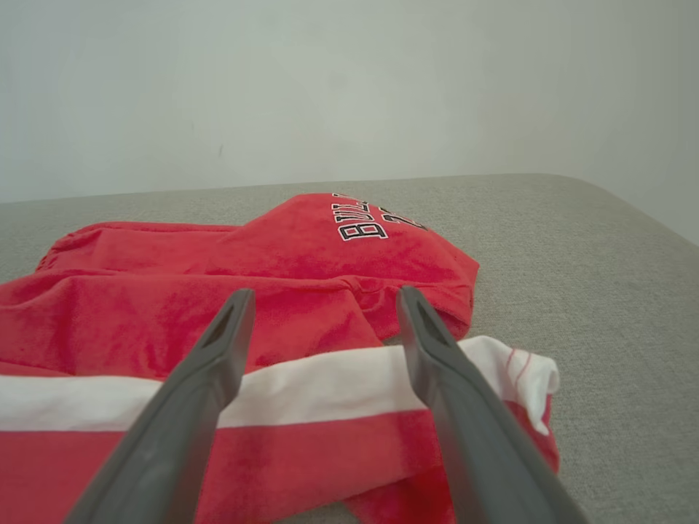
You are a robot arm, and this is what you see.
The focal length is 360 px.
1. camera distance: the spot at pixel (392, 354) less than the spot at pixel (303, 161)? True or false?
true
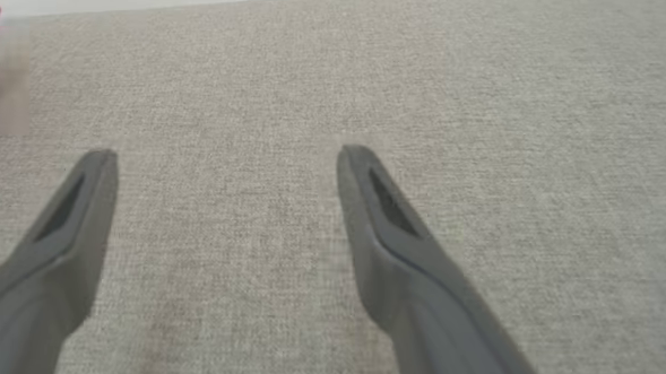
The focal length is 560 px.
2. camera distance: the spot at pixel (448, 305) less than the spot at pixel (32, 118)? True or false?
true
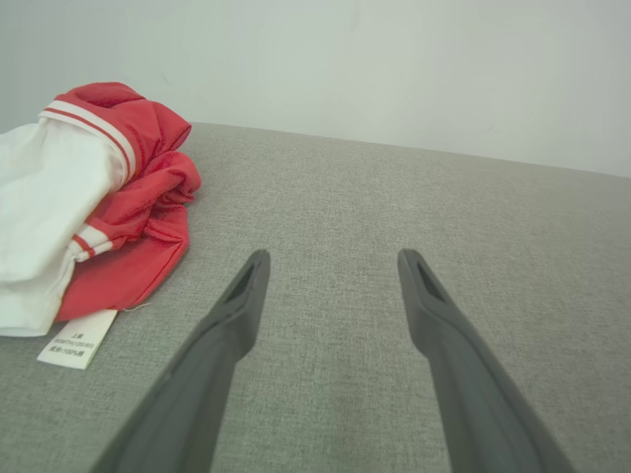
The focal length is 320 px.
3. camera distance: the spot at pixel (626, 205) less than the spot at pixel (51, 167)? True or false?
false
